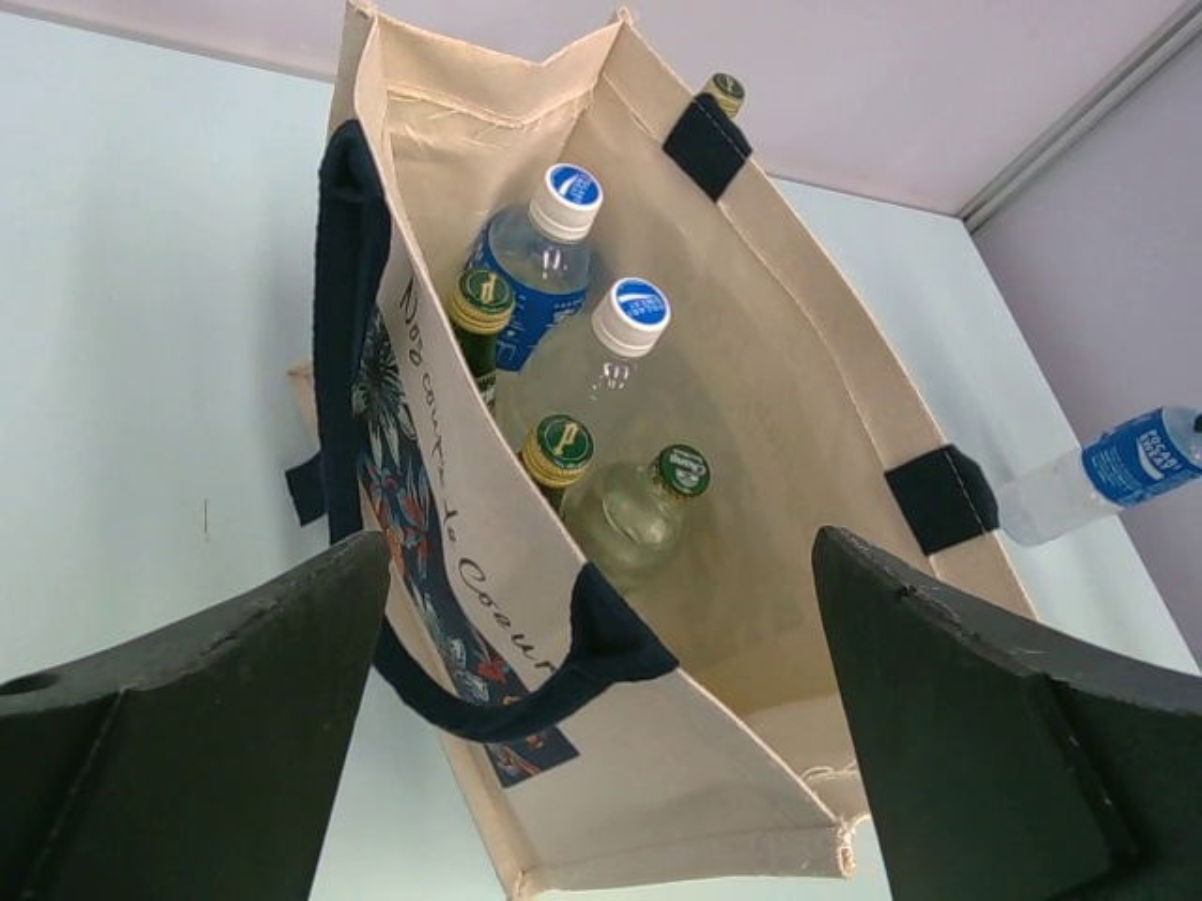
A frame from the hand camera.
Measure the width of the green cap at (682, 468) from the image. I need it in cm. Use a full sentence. The true width of the green cap at (682, 468) is 2.7 cm.
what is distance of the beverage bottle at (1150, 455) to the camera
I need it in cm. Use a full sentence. The camera sees the beverage bottle at (1150, 455) at a depth of 56.6 cm.
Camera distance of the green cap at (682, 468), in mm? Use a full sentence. Measured from the camera, the green cap at (682, 468) is 339 mm away.
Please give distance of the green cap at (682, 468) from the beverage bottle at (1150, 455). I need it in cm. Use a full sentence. The direct distance between the green cap at (682, 468) and the beverage bottle at (1150, 455) works out to 45.1 cm.
